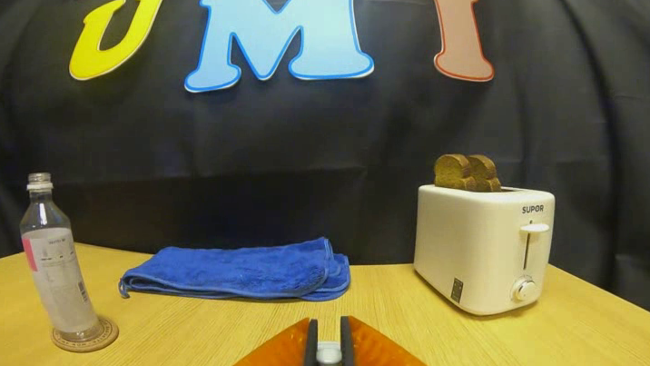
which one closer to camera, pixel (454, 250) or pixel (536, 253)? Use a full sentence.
Weighing pixel (454, 250) against pixel (536, 253) for camera distance, the nearer is pixel (536, 253).
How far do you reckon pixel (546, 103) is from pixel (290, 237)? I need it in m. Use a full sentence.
From pixel (546, 103) to pixel (290, 237) it is 0.634 m.
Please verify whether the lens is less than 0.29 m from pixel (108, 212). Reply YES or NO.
NO
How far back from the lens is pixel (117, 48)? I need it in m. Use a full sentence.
In this image, the depth of pixel (117, 48) is roughly 0.461 m.
